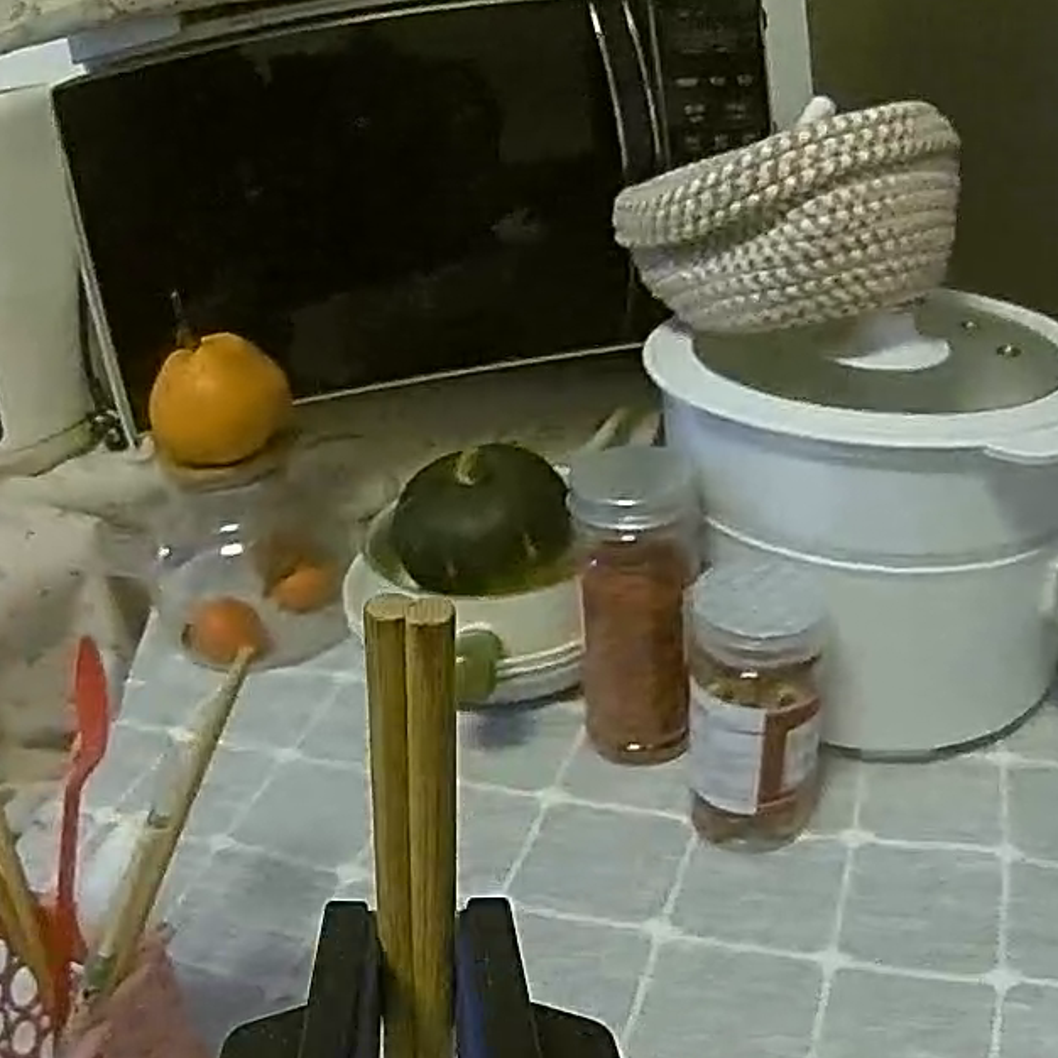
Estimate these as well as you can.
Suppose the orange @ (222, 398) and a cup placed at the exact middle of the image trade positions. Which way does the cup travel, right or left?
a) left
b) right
a

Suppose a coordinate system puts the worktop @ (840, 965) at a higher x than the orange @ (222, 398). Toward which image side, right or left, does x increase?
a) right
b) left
a

